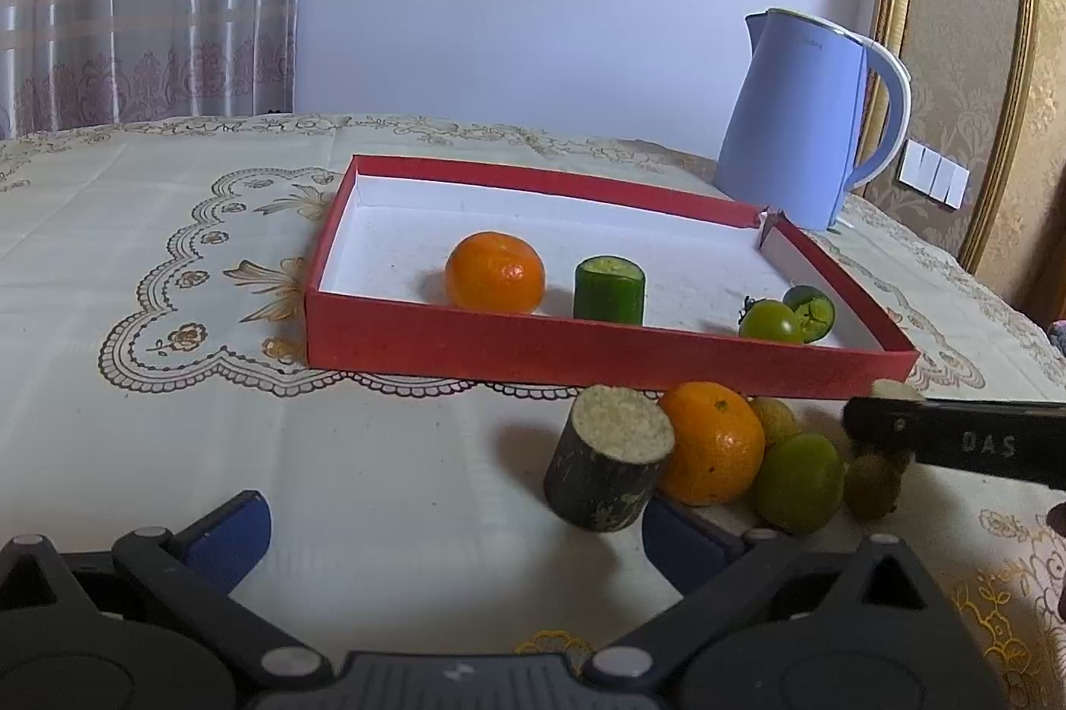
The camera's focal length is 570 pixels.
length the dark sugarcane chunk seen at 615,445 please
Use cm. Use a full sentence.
The span of the dark sugarcane chunk seen at 615,445 along its longest direction is 4.6 centimeters.

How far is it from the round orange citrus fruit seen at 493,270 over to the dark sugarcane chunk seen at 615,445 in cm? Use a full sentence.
Taking depth into account, the round orange citrus fruit seen at 493,270 and the dark sugarcane chunk seen at 615,445 are 10.9 centimeters apart.

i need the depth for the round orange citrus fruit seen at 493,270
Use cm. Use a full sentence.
The round orange citrus fruit seen at 493,270 is at a depth of 24.0 centimeters.

